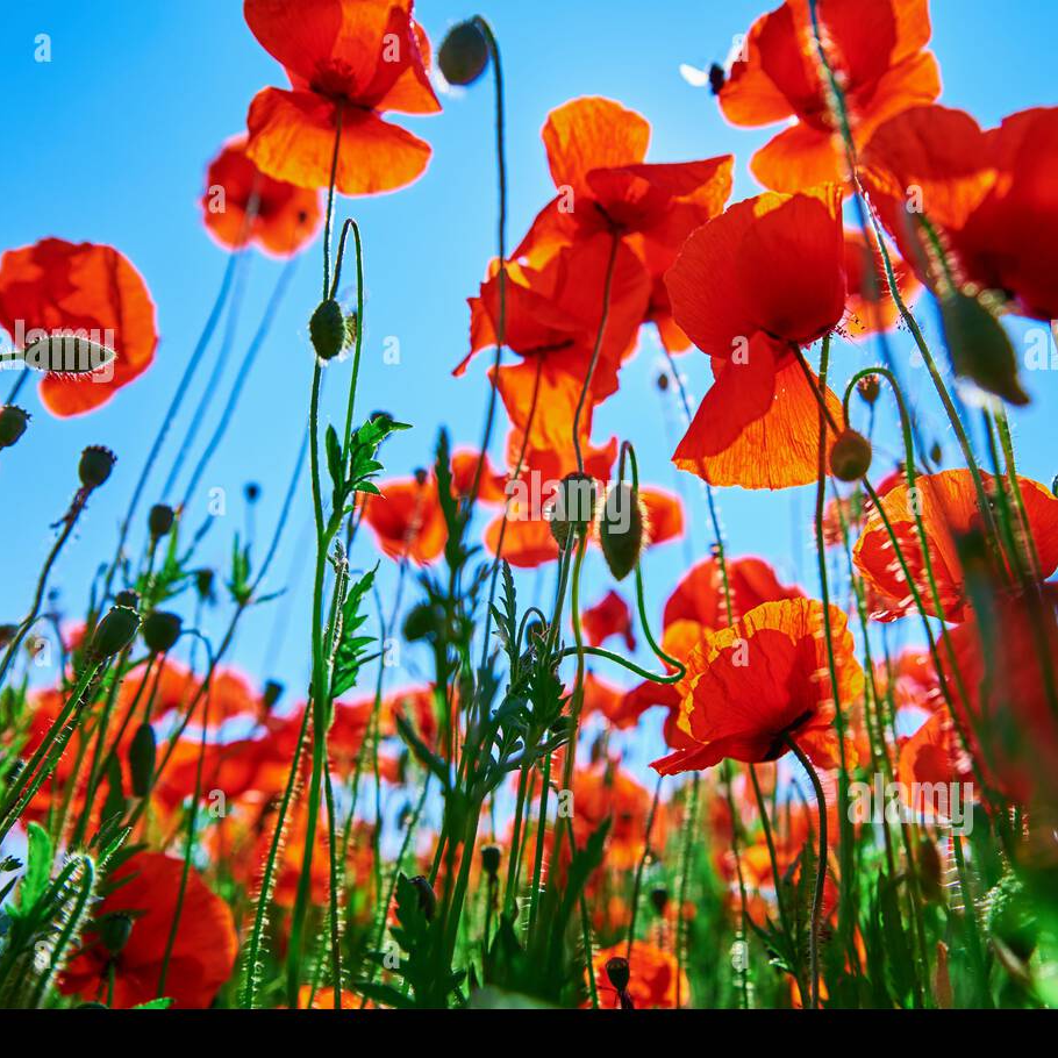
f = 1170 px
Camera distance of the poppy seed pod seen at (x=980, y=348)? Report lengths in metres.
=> 0.171 m
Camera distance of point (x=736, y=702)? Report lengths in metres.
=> 0.273 m
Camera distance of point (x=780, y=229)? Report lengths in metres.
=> 0.262 m
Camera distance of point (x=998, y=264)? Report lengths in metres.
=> 0.223 m
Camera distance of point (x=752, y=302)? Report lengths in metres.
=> 0.271 m
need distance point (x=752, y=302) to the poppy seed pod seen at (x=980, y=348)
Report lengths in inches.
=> 4.1 in
